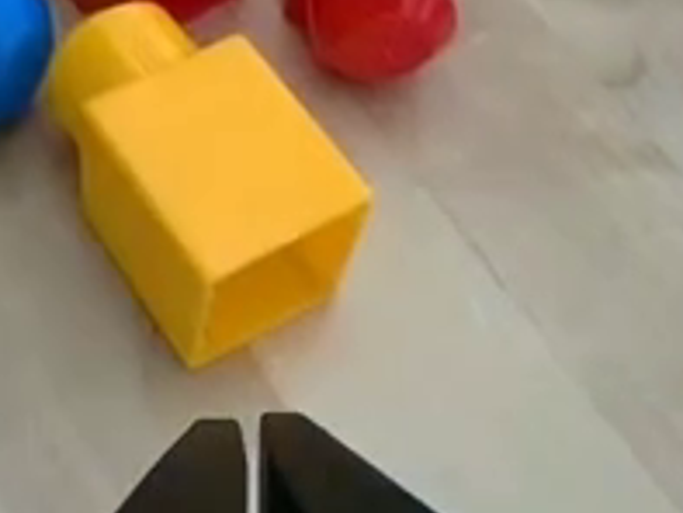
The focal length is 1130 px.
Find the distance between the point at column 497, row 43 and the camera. I'd say 23.8 centimeters.
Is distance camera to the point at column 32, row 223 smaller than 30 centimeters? Yes.
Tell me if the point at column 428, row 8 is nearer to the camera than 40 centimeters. Yes.
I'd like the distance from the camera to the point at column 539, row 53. Roughly 23.8 centimeters.
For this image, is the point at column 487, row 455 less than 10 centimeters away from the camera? No.
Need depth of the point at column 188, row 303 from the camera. Roughly 17.1 centimeters from the viewpoint.
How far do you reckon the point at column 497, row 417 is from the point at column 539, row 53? It's about 8.2 centimeters.
